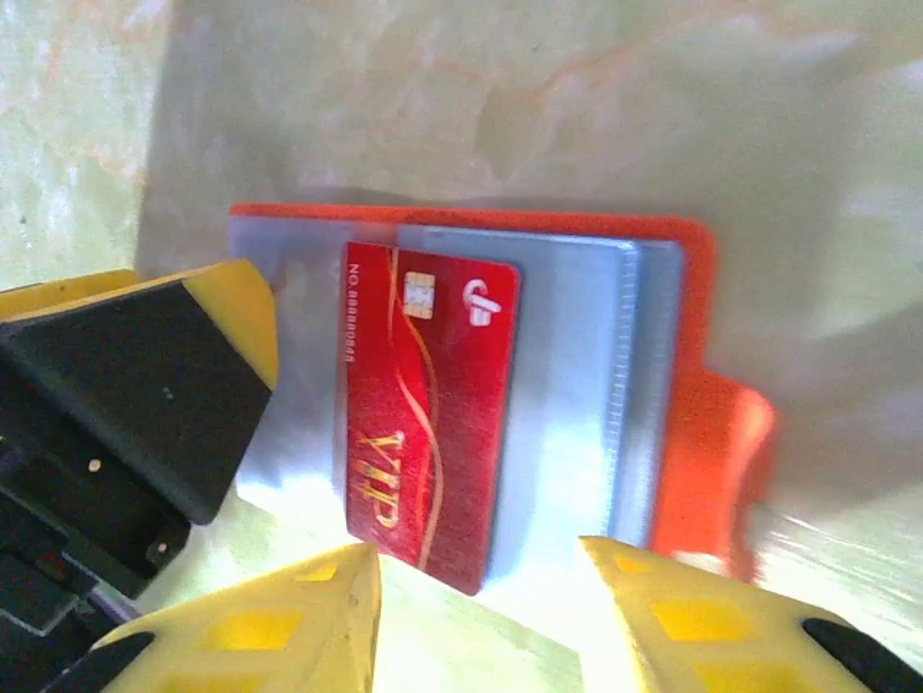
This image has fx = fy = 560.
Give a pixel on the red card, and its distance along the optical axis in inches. (426,412), 5.7 in
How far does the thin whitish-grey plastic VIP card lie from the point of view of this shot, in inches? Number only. Thin whitish-grey plastic VIP card not visible
